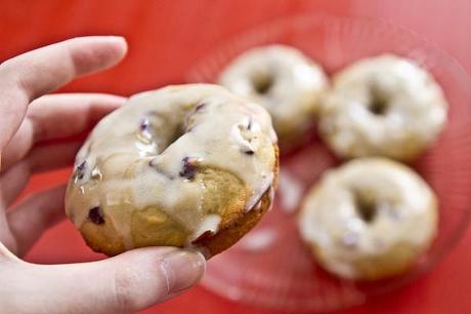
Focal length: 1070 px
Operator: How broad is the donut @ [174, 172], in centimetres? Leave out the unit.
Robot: 7.8
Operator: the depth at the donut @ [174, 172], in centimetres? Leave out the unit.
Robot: 37.4
